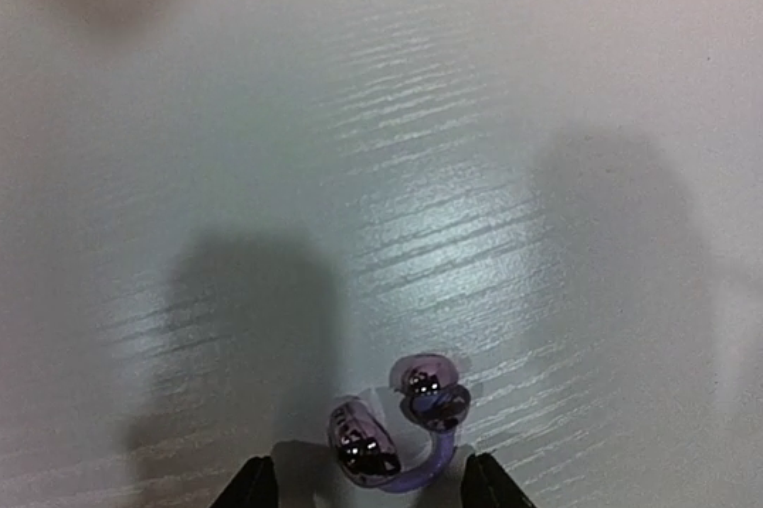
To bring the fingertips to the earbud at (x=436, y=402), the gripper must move 0.6 inches to the right, 0.5 inches up and 0.4 inches forward.
